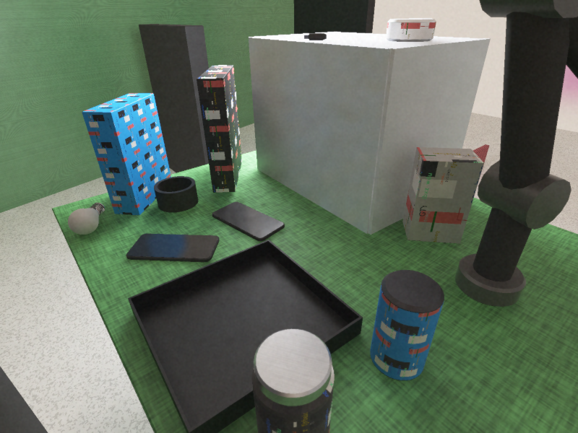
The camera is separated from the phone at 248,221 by 71.0 cm.
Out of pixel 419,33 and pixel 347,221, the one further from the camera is pixel 347,221.
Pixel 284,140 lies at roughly 80.9 cm from the camera.
